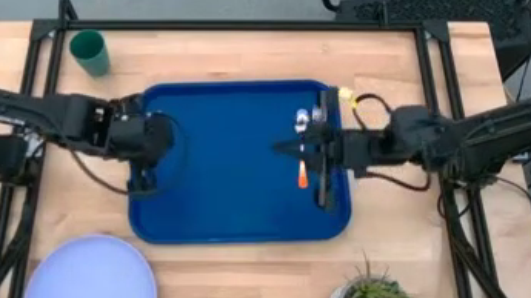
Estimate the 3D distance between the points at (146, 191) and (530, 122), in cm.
58.6
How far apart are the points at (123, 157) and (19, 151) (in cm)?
24.4
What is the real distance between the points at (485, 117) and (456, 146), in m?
0.059
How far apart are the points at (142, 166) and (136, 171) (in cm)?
1.7
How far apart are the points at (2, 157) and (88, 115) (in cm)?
28.6
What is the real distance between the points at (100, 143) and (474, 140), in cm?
54.7
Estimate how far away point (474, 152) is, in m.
0.883
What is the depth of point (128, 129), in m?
0.712
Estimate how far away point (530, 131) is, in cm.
79.6
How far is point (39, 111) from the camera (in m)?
0.688
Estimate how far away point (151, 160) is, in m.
0.857
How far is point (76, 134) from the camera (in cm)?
68.7
